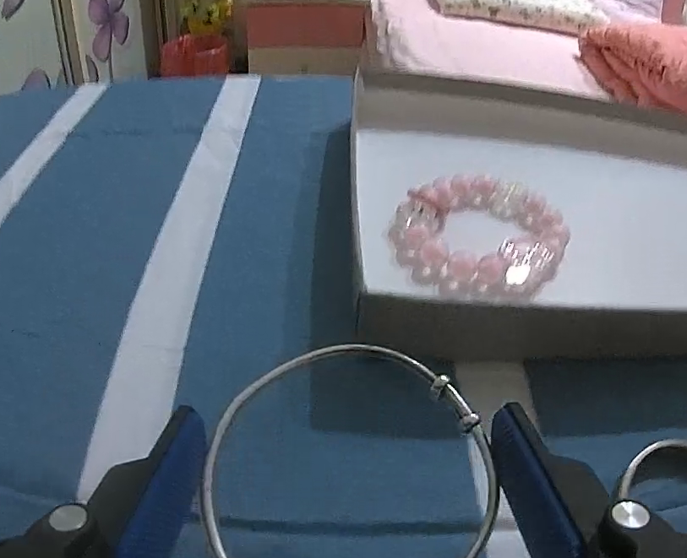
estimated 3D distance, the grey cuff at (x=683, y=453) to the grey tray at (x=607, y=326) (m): 0.06
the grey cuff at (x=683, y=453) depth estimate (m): 0.16
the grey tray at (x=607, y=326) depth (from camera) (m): 0.18
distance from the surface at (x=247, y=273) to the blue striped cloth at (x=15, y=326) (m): 0.11
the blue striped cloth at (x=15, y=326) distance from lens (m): 0.20
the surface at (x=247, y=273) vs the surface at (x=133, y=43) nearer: surface at (x=247, y=273)
